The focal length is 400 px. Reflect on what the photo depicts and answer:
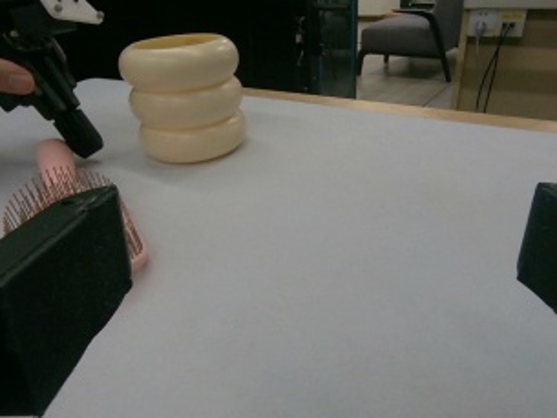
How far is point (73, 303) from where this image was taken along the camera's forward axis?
7.3 cm

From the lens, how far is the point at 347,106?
538 millimetres

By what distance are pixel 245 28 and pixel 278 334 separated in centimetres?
147.0

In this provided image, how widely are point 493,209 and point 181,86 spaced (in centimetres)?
25.5

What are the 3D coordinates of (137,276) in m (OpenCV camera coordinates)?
(-0.082, 0.039, 0.235)

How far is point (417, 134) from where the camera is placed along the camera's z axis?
389 mm

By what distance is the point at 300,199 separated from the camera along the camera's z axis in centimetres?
29.5

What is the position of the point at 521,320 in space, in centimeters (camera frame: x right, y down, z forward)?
(11.2, 5.1, 17.6)

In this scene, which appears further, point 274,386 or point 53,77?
point 53,77

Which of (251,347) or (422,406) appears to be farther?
(251,347)

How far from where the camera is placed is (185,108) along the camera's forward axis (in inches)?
13.33

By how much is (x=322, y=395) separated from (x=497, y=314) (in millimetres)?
92

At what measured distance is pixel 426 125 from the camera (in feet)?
1.35

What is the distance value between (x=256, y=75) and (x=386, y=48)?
2131 mm

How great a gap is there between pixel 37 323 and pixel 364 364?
13.4 centimetres

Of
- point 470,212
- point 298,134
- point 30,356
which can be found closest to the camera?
point 30,356

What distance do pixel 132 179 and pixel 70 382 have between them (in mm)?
207

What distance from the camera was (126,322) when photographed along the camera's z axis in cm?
20.2

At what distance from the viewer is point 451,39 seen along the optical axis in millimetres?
3134

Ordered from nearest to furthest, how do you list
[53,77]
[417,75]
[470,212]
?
[470,212]
[53,77]
[417,75]

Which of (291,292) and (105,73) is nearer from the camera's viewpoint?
(291,292)

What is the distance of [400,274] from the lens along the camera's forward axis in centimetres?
21.2

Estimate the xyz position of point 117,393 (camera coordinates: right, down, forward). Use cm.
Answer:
(-6.6, 7.6, 16.6)
